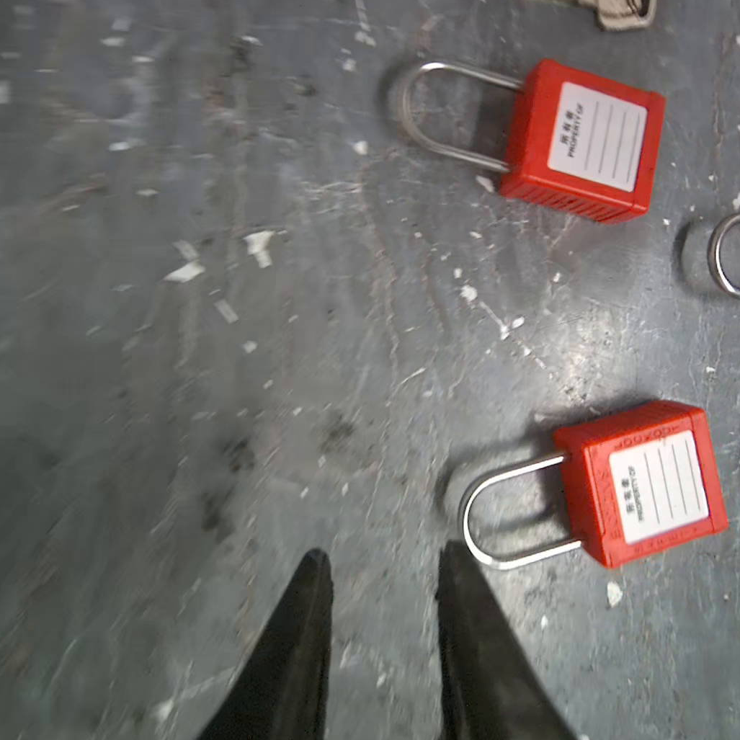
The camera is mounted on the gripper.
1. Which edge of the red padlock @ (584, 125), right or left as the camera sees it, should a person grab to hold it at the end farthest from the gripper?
Right.
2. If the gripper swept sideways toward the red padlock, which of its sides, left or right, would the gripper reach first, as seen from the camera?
Left.
